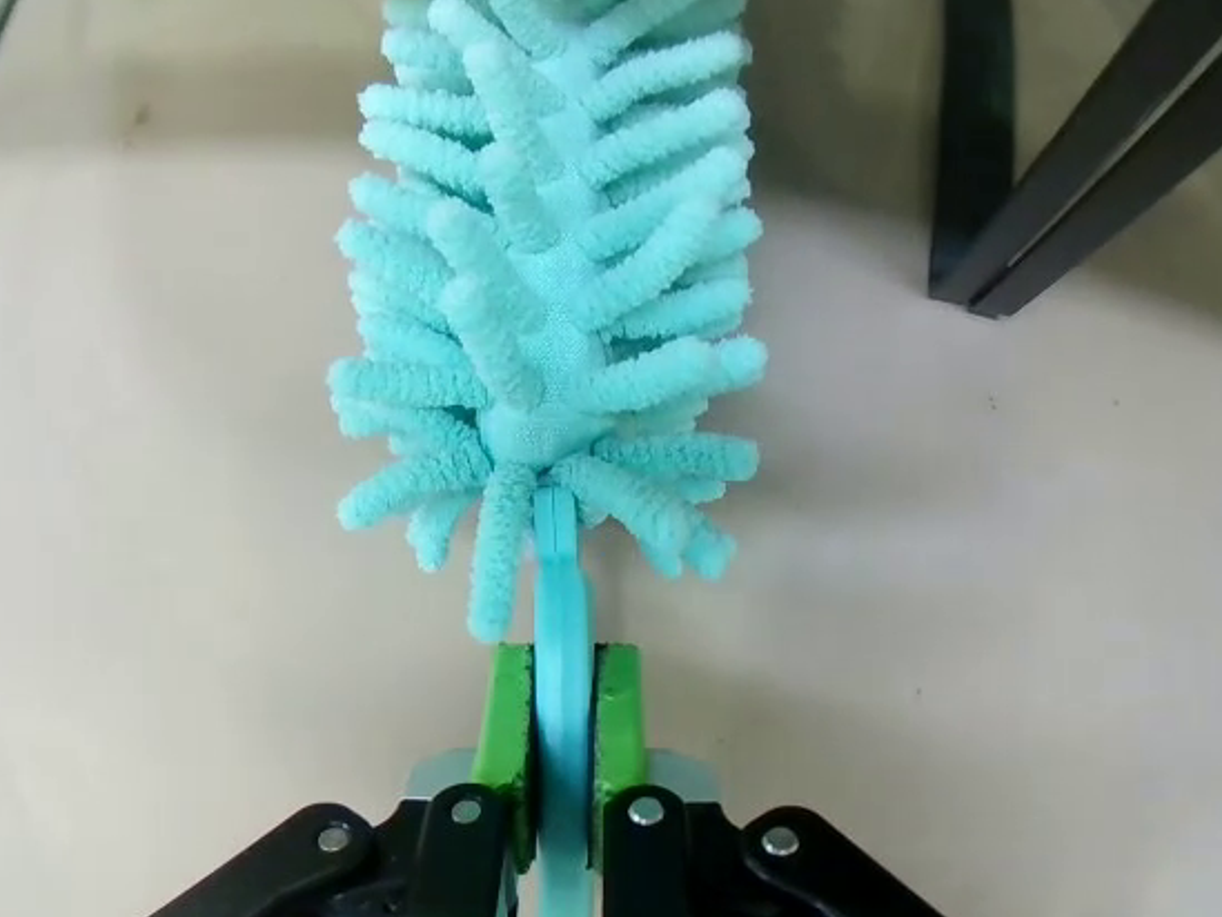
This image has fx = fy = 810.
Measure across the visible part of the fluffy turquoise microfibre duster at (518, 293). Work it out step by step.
Actual size ≈ 6.3 cm
Edge pixels: (352, 293), (749, 293)
Size in the image = 749 − 352 = 397 px
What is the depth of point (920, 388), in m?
0.187
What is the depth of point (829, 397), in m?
0.193
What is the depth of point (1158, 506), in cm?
17.0
